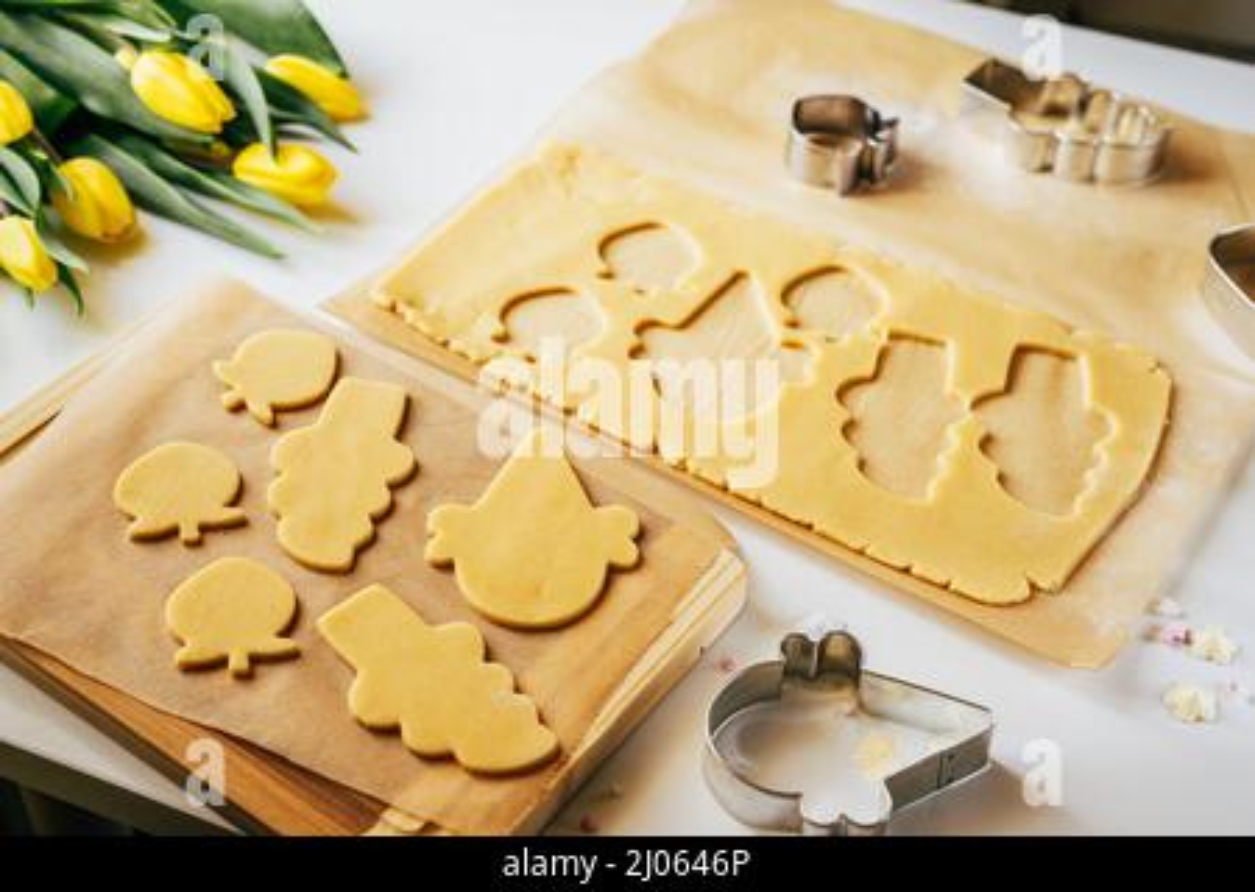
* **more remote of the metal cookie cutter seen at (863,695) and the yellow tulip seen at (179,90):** The yellow tulip.
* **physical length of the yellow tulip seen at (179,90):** 5 cm.
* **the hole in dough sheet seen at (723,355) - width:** 7 cm.
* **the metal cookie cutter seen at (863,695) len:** 10 cm.
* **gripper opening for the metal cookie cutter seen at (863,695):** 7 cm.
